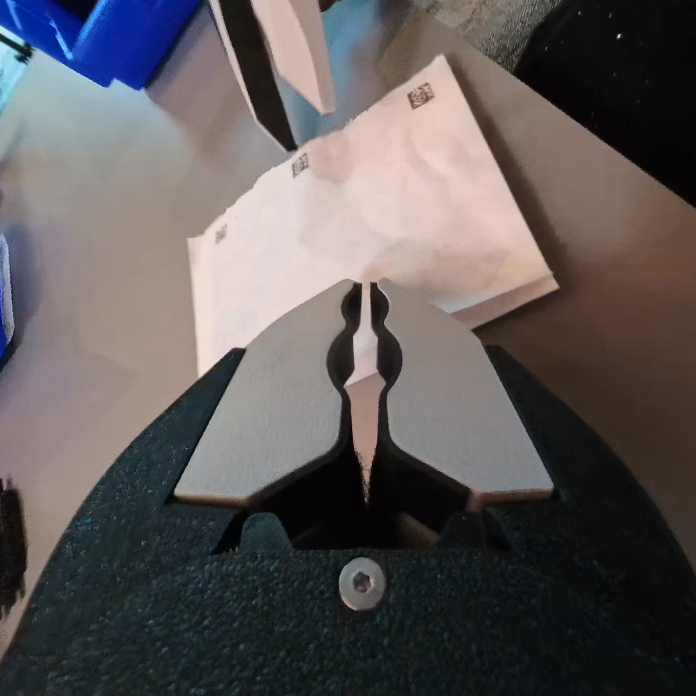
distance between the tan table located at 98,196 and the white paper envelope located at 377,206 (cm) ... 28.4
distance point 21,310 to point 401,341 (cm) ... 42.9
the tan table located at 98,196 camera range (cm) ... 32.9
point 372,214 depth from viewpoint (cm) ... 16.6
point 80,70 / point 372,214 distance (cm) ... 25.6
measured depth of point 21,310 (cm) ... 38.2
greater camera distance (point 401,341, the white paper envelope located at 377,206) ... white paper envelope located at 377,206
